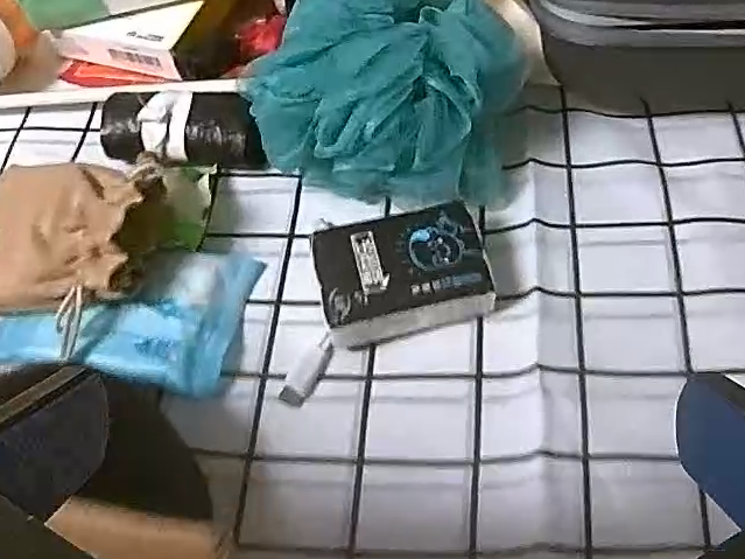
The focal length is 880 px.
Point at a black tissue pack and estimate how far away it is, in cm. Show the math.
Pixel: (405, 273)
Edges: (319, 293), (487, 255)
Apparent size = √((487 - 319)² + (293 - 255)²) = 172 px
Real size ≈ 7.3 cm
Depth = focal length × real size / apparent size = 880 × 7.3 / 172 = 37.3 cm
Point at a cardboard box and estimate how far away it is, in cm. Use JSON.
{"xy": [152, 545], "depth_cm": 16.5}
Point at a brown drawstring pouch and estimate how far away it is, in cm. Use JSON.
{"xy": [54, 232], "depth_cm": 39.1}
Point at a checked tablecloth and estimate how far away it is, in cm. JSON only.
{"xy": [641, 290], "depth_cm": 38.1}
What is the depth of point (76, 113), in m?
0.513
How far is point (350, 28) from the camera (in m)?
0.389
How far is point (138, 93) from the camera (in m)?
0.469
